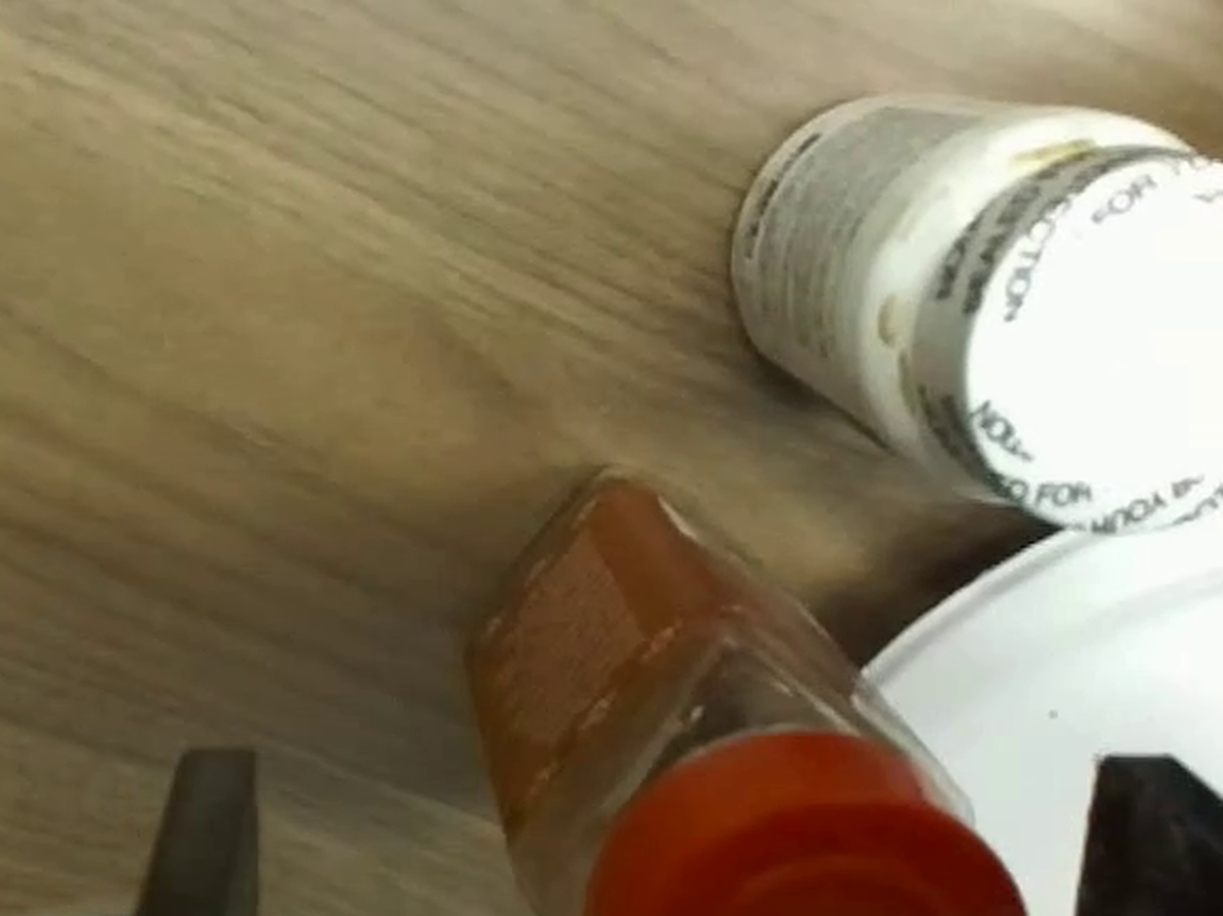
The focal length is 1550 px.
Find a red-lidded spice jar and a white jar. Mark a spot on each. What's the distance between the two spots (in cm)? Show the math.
Red-lidded spice jar: pixel (775, 887), depth ≈ 14.8 cm
White jar: pixel (1048, 290), depth ≈ 15.7 cm
Gap across the image ≈ 6.6 cm
Depth gap = 15.7 - 14.8 = 0.9 cm
Distance = √(gap across the image² + depth gap²) = √(6.6² + 0.9²) = 6.7 cm
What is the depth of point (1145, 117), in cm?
23.3
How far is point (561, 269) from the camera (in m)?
0.237
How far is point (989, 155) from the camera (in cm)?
17.2
